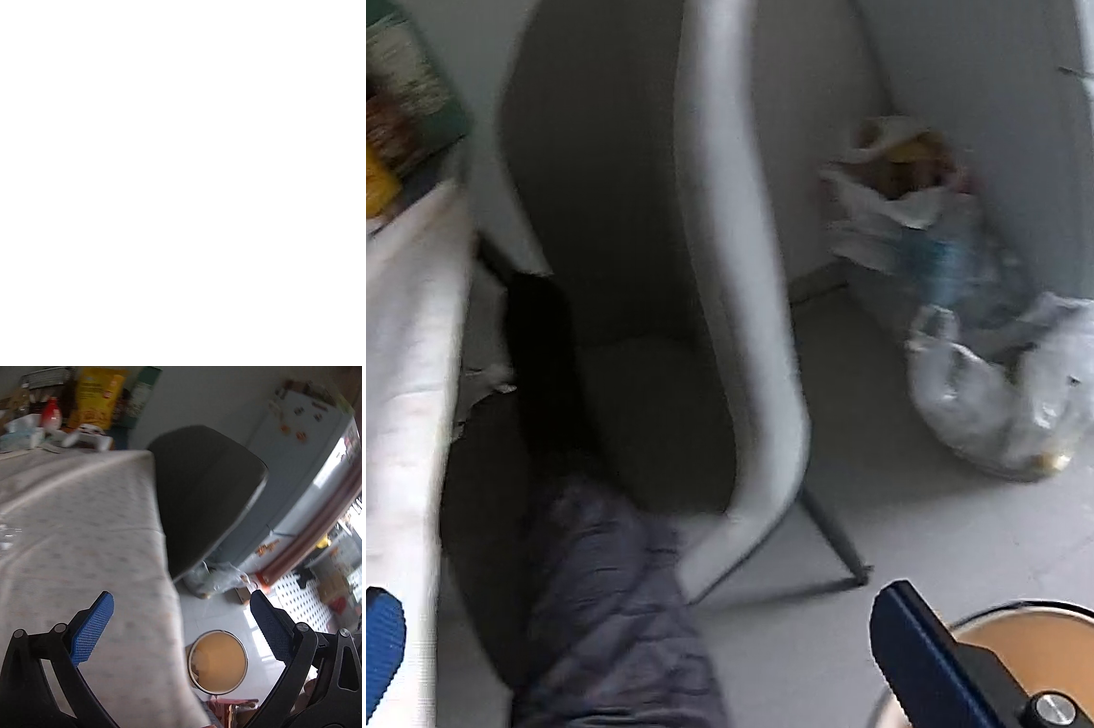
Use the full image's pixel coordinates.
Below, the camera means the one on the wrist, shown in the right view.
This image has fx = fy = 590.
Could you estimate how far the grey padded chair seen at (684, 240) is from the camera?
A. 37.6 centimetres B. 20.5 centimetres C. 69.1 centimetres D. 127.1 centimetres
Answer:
A
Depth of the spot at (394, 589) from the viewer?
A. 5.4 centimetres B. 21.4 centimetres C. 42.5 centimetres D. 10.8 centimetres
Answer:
B
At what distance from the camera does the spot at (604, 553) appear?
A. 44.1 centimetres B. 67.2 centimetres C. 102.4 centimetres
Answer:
A
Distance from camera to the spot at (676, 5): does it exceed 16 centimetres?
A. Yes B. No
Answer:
A
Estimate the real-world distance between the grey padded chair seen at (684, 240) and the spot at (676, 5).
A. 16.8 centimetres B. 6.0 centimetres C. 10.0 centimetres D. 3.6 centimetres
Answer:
A
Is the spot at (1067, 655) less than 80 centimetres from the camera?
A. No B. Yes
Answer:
B
